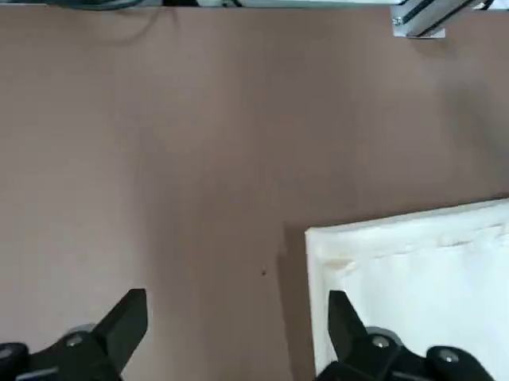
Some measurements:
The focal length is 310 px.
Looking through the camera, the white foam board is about 0.38 metres away.
